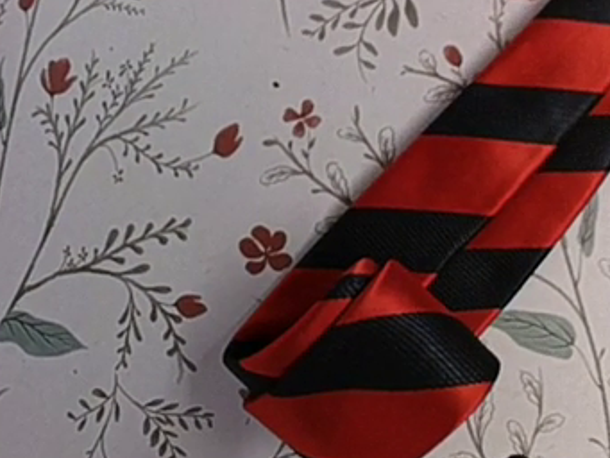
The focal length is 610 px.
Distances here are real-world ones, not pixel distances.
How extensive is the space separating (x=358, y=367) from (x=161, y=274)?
0.281 ft

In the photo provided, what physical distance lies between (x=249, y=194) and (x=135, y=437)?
9.3cm

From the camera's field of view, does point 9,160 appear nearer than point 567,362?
No

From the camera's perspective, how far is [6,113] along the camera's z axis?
216 millimetres

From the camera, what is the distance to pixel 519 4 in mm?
195

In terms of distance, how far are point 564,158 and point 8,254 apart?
19.9cm

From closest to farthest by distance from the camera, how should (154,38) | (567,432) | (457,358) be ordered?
1. (457,358)
2. (567,432)
3. (154,38)

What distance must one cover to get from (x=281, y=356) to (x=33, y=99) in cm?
14.4

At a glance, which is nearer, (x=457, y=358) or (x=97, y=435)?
(x=457, y=358)

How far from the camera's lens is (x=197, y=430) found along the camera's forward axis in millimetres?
196

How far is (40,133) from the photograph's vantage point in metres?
0.213

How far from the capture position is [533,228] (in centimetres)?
18.4

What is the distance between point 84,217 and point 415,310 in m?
0.125

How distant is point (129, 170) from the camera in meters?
0.207

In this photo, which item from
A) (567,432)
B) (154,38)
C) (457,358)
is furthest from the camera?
(154,38)

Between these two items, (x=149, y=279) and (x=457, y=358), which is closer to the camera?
(x=457, y=358)

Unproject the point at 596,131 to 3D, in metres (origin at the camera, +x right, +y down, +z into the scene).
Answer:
(0.095, -0.030, 0.182)

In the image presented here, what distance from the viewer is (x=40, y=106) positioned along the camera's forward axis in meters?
0.215

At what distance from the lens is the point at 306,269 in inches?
7.48

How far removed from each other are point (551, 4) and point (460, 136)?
0.191 ft

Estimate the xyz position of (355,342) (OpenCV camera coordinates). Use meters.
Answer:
(0.012, 0.027, 0.145)

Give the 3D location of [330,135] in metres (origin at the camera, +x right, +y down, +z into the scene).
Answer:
(0.008, -0.031, 0.200)

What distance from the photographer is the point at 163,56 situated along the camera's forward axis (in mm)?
210
